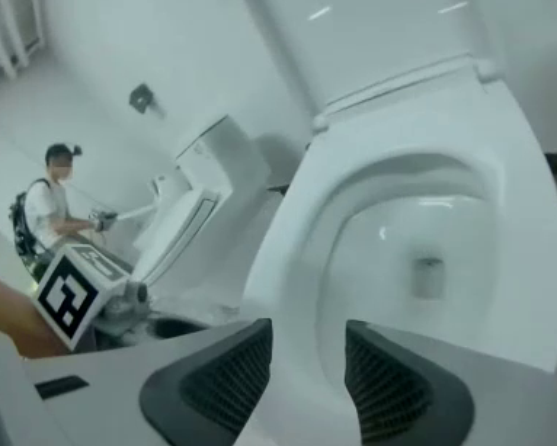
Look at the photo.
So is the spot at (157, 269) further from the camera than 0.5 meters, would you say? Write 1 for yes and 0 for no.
1

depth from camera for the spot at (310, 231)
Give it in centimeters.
31.9 centimeters

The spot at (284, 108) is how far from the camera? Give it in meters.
0.822 meters

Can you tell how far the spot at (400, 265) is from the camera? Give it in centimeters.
41.2 centimeters

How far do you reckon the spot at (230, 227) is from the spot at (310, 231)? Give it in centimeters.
56.4 centimeters

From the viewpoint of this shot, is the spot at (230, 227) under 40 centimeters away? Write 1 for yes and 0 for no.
0

